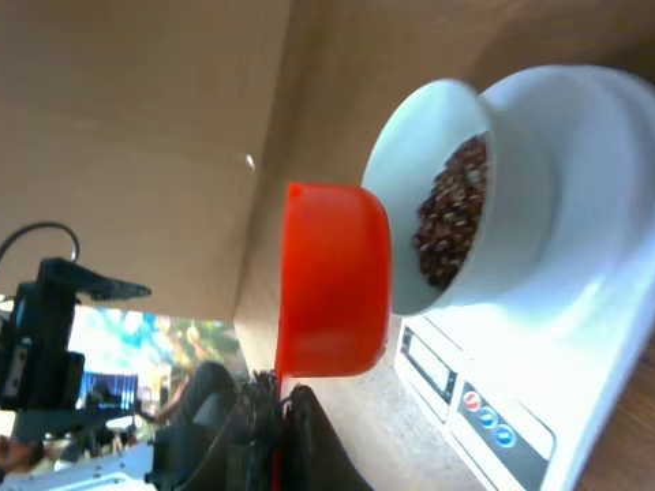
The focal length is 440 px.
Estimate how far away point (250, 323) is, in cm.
91.5
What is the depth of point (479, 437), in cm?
25.1
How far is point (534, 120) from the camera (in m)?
0.21
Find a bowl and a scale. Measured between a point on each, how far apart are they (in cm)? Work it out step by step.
Bowl: at (445, 115), depth: about 23.9 cm
Scale: at (515, 362), depth: about 22.7 cm
Gap in the image plane: about 13.5 cm
Depth gap = 23.9 - 22.7 = 1.2 cm
Straight-line distance = sqrt(gap in the image plane^2 + depth gap^2) = sqrt(13.5^2 + 1.2^2) = 13.6 cm
